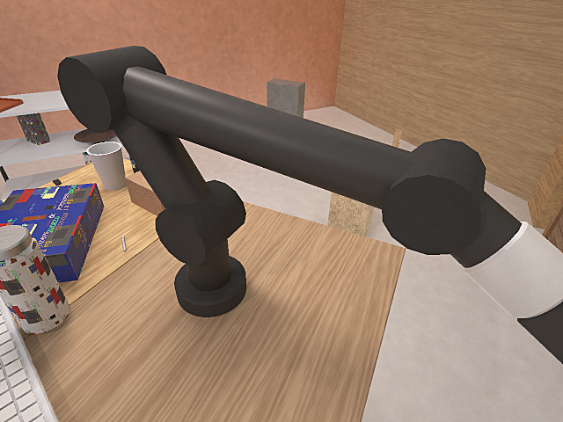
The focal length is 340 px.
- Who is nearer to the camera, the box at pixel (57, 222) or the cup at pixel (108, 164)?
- the box
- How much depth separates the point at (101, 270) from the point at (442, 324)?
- 99.2 cm
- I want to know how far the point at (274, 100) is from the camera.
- 260.0 cm
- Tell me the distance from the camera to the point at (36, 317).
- 45.8 cm
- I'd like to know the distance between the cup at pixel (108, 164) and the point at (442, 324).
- 154.3 cm
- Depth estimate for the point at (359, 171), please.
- 32.7 cm
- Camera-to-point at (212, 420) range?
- 39.2 cm
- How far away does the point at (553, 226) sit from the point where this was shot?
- 178.8 cm
